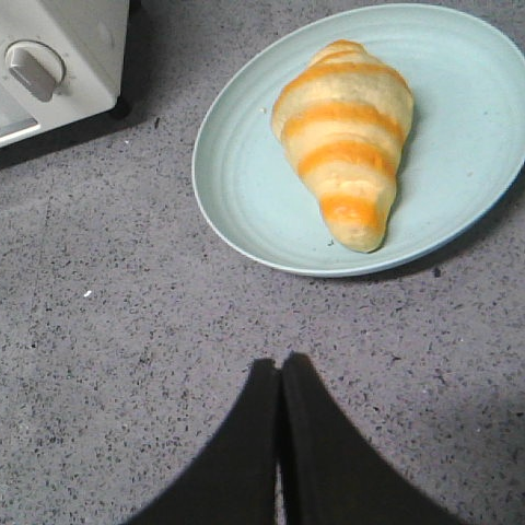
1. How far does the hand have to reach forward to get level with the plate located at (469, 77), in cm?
About 23.9 centimeters along the axis.
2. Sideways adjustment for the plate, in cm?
Looks like 11.4 centimeters to the right.
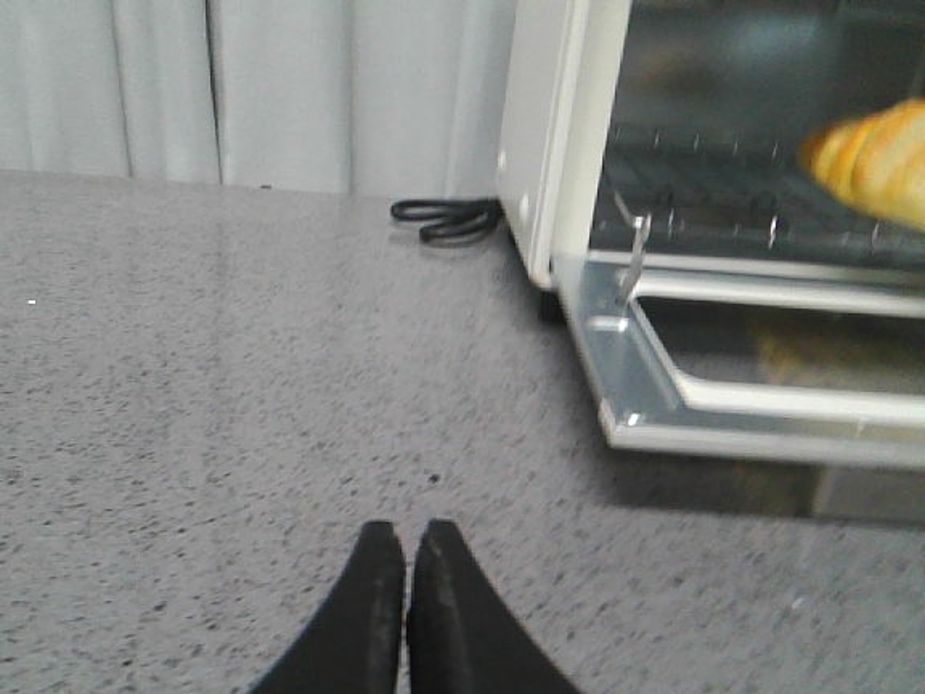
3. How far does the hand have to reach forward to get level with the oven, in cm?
About 32.7 centimeters along the axis.
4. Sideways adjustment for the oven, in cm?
Looks like 14.5 centimeters to the right.
